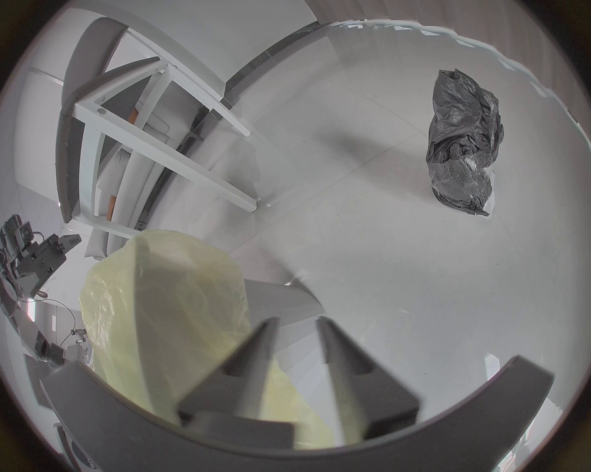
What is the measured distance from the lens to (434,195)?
0.170 meters
